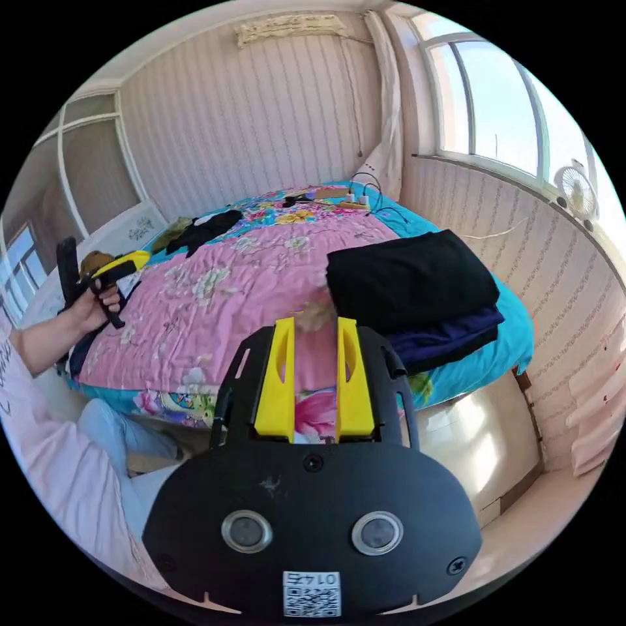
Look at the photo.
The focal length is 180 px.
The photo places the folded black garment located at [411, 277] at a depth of 27 centimeters.
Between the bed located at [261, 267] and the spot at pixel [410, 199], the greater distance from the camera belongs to the spot at pixel [410, 199].
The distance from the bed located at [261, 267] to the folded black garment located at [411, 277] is 43 centimeters.
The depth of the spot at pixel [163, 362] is 35 centimeters.
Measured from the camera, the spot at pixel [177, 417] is 30 centimeters away.
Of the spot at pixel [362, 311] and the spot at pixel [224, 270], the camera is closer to the spot at pixel [362, 311].
